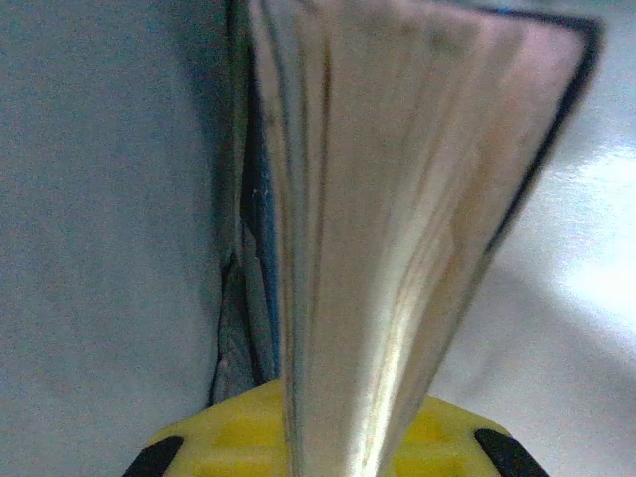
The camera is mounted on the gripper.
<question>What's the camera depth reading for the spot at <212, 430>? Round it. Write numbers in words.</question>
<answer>seven centimetres</answer>
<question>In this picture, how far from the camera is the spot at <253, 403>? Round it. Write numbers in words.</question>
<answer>seven centimetres</answer>
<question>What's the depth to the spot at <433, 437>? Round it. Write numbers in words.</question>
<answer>seven centimetres</answer>
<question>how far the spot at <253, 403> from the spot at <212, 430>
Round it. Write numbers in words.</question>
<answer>one centimetre</answer>
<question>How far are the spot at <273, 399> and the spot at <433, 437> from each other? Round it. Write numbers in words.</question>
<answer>three centimetres</answer>
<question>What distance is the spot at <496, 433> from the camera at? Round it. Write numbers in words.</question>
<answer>six centimetres</answer>
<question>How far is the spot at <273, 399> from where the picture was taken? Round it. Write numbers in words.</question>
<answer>eight centimetres</answer>
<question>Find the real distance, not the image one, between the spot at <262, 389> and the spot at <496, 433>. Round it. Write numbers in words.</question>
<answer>four centimetres</answer>
